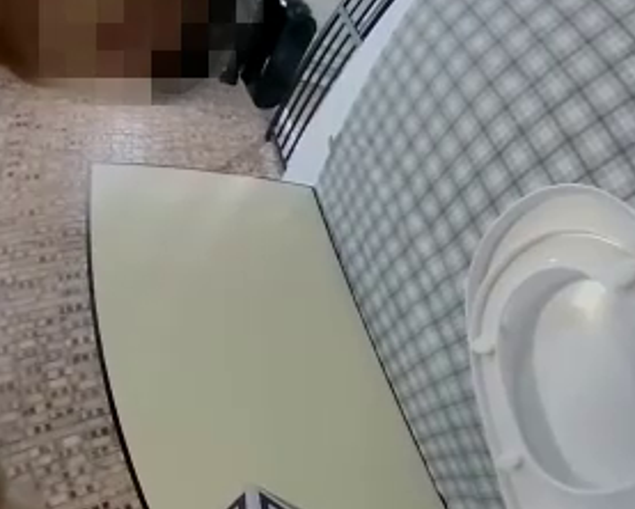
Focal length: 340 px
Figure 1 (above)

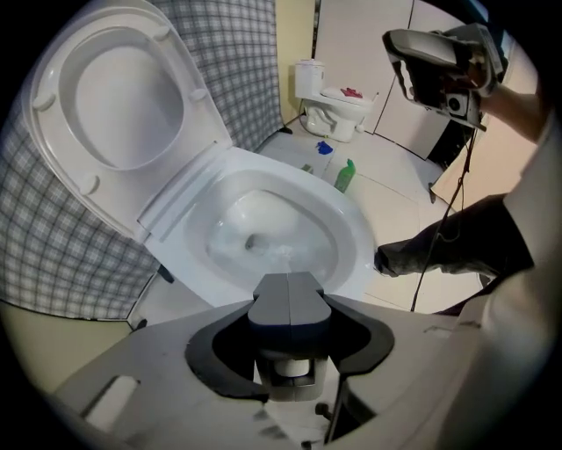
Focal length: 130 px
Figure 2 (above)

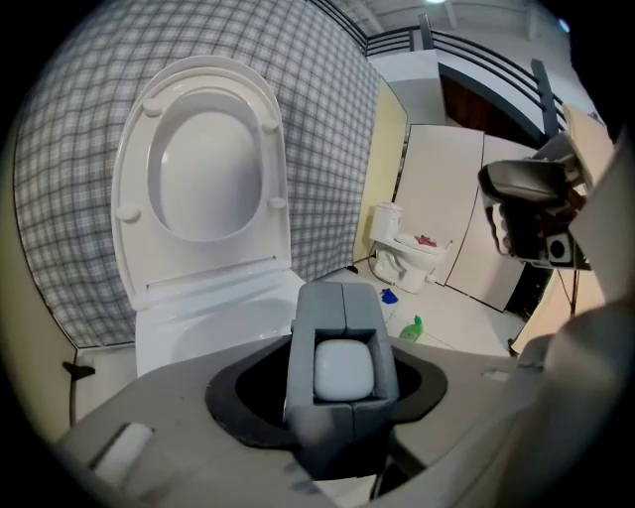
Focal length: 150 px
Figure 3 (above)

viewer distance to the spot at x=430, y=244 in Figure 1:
988 mm
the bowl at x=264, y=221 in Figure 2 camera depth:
434 mm
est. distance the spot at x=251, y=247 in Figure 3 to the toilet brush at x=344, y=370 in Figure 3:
322 mm
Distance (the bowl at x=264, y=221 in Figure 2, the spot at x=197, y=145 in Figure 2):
297 mm
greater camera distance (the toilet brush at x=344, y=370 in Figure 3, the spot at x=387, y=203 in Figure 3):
the spot at x=387, y=203 in Figure 3
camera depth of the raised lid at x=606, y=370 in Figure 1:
332 mm
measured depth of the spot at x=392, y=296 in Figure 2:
515 mm
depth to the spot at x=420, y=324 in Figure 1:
1031 mm
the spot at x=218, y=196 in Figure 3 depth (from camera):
284 mm
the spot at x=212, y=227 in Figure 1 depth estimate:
1258 mm
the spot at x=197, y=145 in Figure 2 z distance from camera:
274 mm
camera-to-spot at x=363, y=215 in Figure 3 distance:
1236 mm
